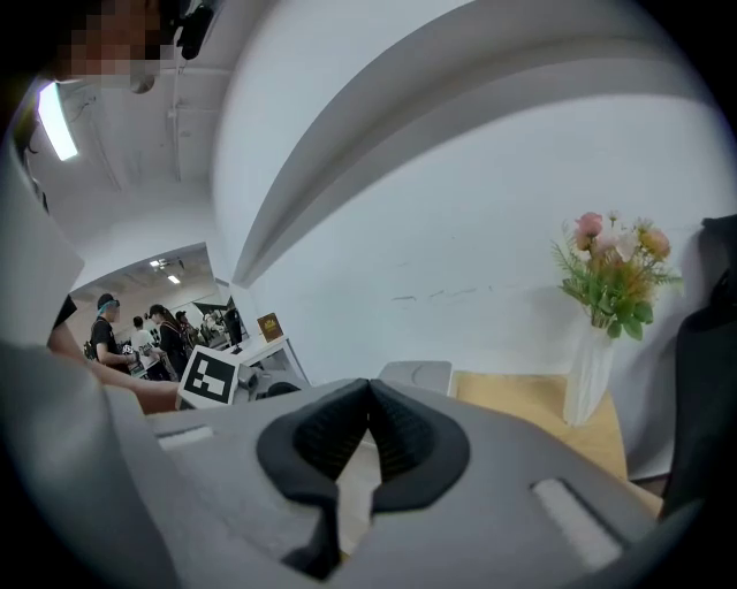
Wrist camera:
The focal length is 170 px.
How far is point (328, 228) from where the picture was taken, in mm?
The depth is 652 millimetres.
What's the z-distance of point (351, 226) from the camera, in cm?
Roughly 57.1 centimetres from the viewpoint.
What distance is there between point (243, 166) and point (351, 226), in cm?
Close to 76.6 centimetres.
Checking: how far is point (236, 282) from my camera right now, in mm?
Its depth is about 2083 millimetres.
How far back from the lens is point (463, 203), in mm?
Looks like 338 millimetres.
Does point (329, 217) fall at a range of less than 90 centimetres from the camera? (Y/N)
Y
